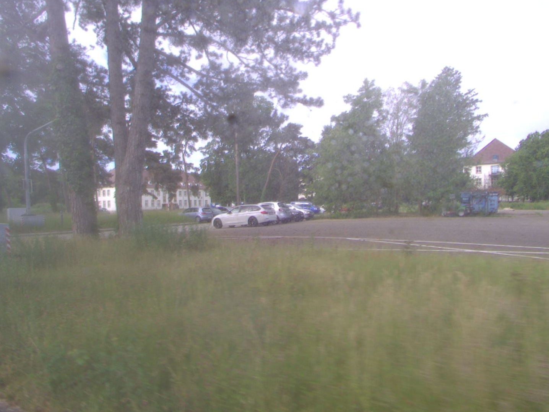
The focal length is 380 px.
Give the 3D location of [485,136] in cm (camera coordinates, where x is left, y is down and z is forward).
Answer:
(-1432, -452, 2551)

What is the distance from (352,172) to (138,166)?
17731mm

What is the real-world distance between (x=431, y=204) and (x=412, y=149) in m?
4.20

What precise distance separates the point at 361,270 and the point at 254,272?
175 centimetres

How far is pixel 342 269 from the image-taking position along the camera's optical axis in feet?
19.4

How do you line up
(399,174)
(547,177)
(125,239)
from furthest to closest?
(547,177), (399,174), (125,239)

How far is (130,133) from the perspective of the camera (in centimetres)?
1189

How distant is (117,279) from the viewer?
6.11 meters

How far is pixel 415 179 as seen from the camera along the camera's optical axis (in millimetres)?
26846

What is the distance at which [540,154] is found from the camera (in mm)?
63353

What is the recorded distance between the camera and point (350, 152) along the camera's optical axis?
3105cm

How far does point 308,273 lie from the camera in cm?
569

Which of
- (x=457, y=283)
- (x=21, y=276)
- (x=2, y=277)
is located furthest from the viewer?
(x=21, y=276)

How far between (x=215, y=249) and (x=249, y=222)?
619 inches

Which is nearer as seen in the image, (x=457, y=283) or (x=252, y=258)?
(x=457, y=283)

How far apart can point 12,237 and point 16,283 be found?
2.60m

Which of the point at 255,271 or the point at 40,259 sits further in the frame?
the point at 40,259

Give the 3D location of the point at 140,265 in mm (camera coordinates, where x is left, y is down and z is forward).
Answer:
(2640, 1126, 7405)

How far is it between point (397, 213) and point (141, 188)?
22.0 meters

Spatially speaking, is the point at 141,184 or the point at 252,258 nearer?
the point at 252,258

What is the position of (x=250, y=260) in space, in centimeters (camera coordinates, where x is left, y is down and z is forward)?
(47, 101, 717)

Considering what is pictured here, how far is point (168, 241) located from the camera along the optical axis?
9.11 meters

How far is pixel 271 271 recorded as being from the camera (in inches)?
227
